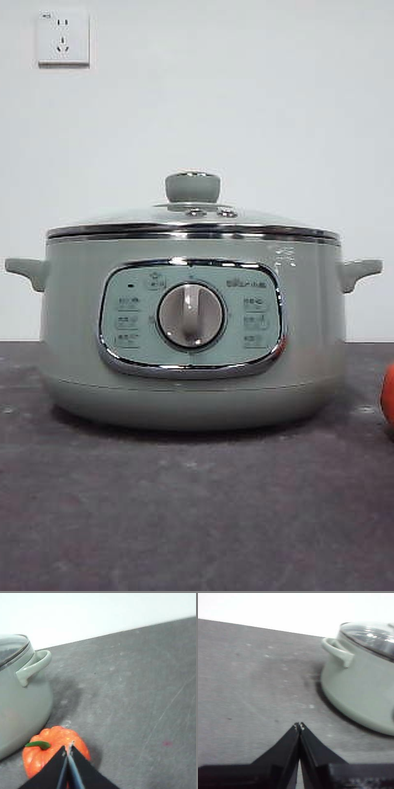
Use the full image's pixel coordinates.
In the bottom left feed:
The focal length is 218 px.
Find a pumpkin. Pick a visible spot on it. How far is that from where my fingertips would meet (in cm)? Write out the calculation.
Where the fingertips would meet: pixel (67, 751), depth ≈ 13.4 cm
Pumpkin: pixel (49, 752), depth ≈ 25.0 cm
Forward = object depth − fingertip depth = 25.0 − 13.4 = 11.6 cm
Right of the fingertips ≈ -2.1 cm
Down from the fingertips ≈ 2.5 cm
Straight-line distance = √(forward² + right² + down²) = √(11.6² + (-2.1)² + 2.5²) = 12.1 cm
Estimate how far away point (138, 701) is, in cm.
37.2
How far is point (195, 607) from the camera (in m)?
0.635
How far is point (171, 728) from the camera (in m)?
0.299
